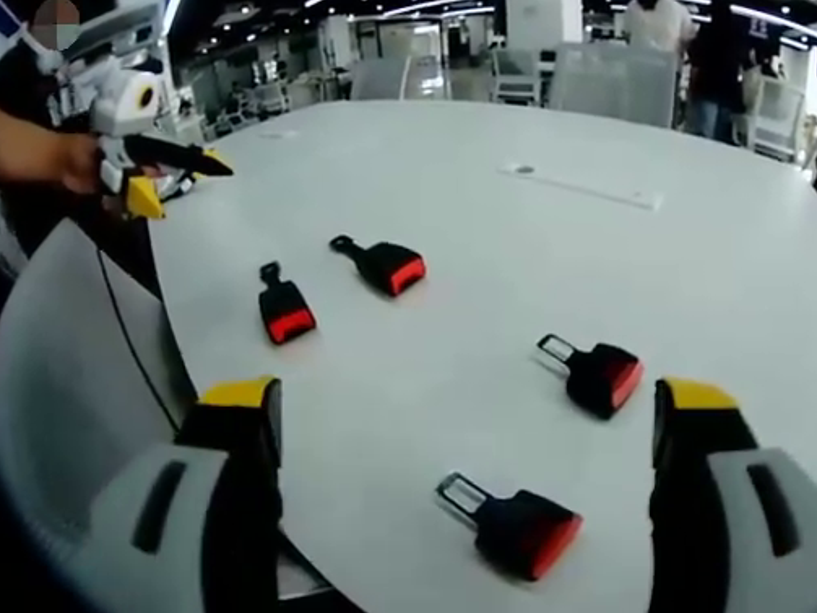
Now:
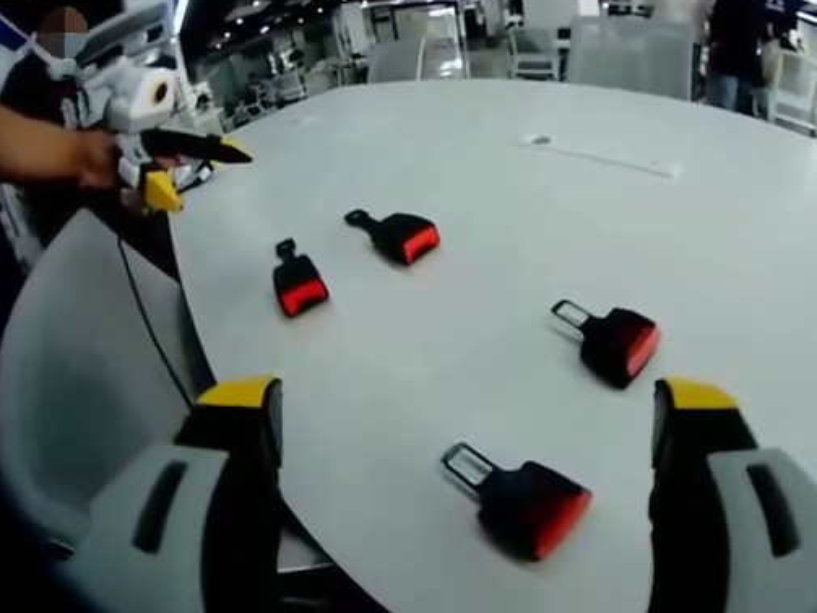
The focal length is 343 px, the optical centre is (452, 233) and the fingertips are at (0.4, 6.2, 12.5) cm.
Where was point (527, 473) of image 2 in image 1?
[519, 501]
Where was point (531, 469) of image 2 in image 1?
[524, 497]
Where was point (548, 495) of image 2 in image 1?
[540, 521]
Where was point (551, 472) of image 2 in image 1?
[543, 499]
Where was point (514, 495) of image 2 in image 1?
[508, 521]
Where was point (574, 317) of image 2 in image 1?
[559, 352]
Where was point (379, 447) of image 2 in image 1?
[374, 477]
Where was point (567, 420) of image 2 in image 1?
[555, 449]
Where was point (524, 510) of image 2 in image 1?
[519, 536]
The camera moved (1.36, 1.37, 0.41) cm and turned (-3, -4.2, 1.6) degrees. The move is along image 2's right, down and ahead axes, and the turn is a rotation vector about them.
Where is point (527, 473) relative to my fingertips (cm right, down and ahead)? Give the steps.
Match in image 1: (519, 501)
Lens distortion: too large to triangulate
Depth ≈ 14.6 cm
Right of the camera ≈ 4.0 cm
Down from the camera ≈ 12.8 cm
From the fingertips = (right, down, depth) − fingertips = (4.0, 12.8, 14.6) − (0.4, 6.2, 12.5) = (3.6, 6.6, 2.1) cm
If I closed now, would that point be between the fingertips? no
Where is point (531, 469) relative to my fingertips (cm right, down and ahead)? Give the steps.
Match in image 1: (524, 497)
Lens distortion: too large to triangulate
Depth ≈ 14.8 cm
Right of the camera ≈ 4.2 cm
Down from the camera ≈ 12.6 cm
From the fingertips = (right, down, depth) − fingertips = (4.2, 12.6, 14.8) − (0.4, 6.2, 12.5) = (3.8, 6.4, 2.3) cm
If I closed now, would that point be between the fingertips? no
